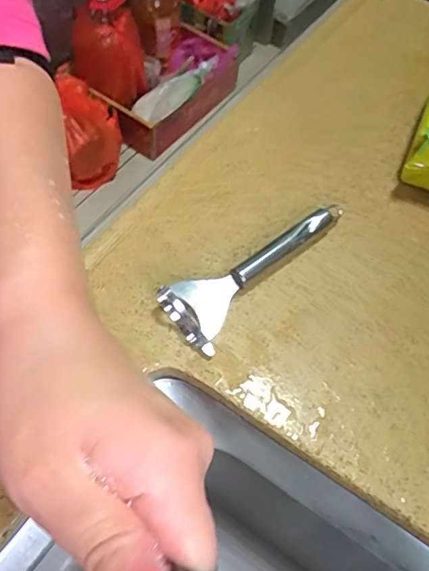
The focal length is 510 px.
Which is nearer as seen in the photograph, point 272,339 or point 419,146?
point 272,339

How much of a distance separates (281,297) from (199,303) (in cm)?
6.8

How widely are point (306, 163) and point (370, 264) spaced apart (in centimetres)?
12.1

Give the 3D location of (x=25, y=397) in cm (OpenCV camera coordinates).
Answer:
(-5.5, 3.3, 14.2)

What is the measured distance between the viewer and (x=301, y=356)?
0.38 meters

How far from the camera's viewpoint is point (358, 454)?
0.34 m

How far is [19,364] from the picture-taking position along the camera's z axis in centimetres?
15.0

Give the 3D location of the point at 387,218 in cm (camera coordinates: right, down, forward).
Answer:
(15.0, -5.5, 45.9)

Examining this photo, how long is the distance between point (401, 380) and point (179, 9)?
1.55m

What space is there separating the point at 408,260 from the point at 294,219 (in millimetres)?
100

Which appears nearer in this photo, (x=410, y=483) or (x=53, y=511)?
(x=53, y=511)

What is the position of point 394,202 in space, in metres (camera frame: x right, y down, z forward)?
(0.158, -0.071, 0.469)

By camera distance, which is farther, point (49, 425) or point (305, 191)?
point (305, 191)

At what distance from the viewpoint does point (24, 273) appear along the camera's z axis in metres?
0.17

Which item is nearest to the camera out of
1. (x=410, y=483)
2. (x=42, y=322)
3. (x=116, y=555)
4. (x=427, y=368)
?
(x=116, y=555)

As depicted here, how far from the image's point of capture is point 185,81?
150.3cm

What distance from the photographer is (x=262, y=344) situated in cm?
37.8

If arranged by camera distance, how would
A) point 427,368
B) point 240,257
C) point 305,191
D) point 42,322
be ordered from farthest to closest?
point 305,191, point 240,257, point 427,368, point 42,322

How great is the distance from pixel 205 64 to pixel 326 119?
3.577 ft

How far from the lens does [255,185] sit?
0.47 meters

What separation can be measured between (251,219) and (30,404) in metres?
0.33

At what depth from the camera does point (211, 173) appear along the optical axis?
474mm

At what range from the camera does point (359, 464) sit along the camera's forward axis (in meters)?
0.33
